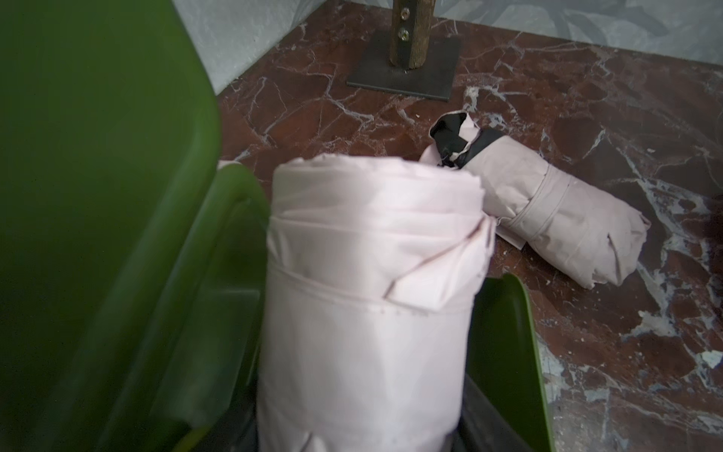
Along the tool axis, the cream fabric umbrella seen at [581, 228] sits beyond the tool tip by 97 millimetres.
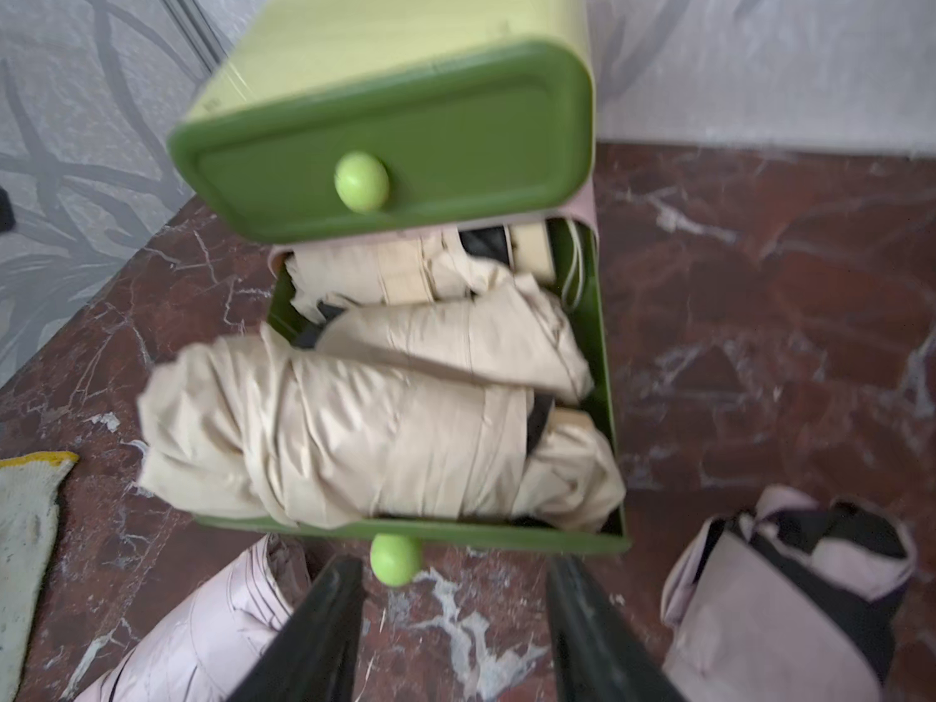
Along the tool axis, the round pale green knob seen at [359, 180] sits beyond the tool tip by 130 millimetres.
